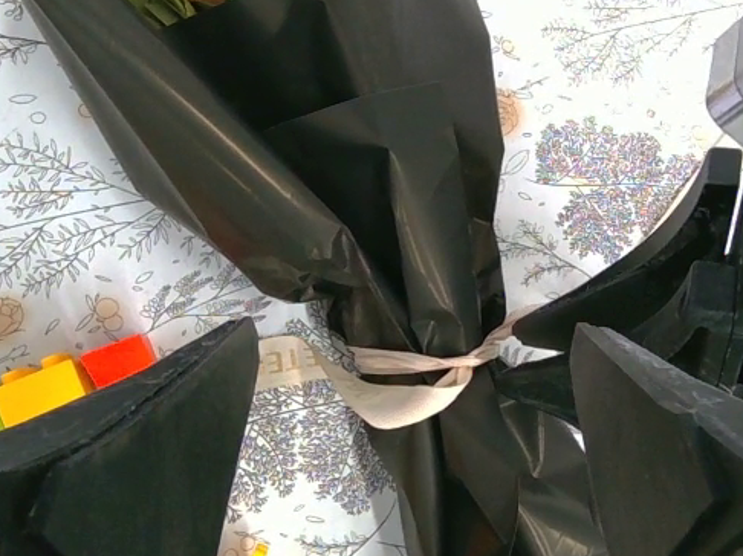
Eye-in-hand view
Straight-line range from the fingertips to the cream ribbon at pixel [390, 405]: 13 centimeters.
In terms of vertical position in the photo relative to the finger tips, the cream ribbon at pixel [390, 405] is further down.
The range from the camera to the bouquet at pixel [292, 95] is 27 centimeters.
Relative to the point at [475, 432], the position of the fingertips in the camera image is higher.
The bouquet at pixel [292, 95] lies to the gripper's left.
